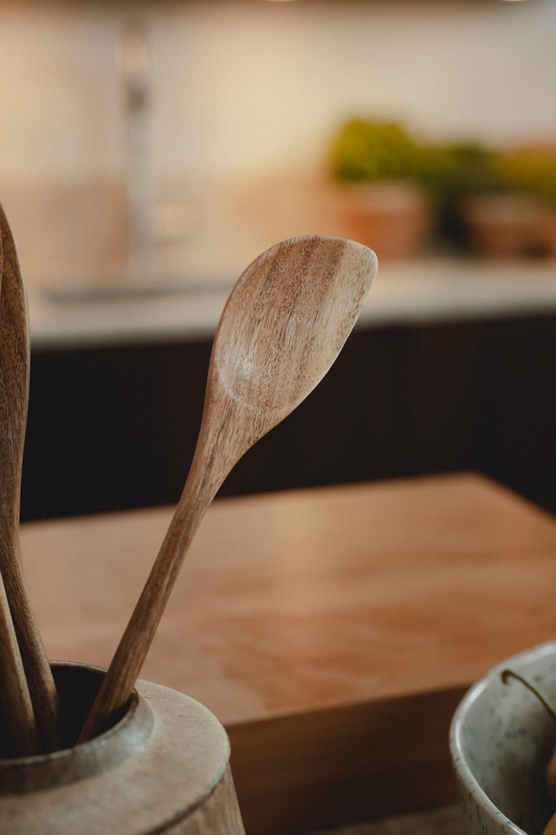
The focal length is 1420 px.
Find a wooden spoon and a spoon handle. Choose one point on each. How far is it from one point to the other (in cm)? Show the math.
Wooden spoon: at (246, 403), depth ≈ 65.7 cm
Spoon handle: at (153, 601), depth ≈ 64.5 cm
Gap across the image ≈ 9.9 cm
Depth gap = 65.7 − 64.5 = 1.2 cm
Straight-line distance = √(gap across the image² + depth gap²) = √(9.9² + 1.2²) = 10.0 cm
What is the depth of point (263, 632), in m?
0.797
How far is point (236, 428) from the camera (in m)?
0.656
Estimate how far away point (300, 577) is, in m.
0.842
